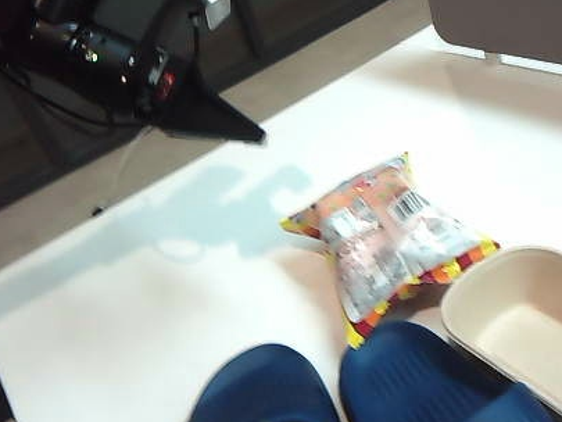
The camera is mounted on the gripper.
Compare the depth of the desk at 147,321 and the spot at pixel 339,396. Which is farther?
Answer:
desk at 147,321
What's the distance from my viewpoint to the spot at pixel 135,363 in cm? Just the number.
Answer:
58.9
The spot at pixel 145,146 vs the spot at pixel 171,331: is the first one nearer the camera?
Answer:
No.
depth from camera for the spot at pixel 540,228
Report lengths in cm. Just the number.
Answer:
55.8
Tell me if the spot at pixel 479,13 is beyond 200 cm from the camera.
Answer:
No.
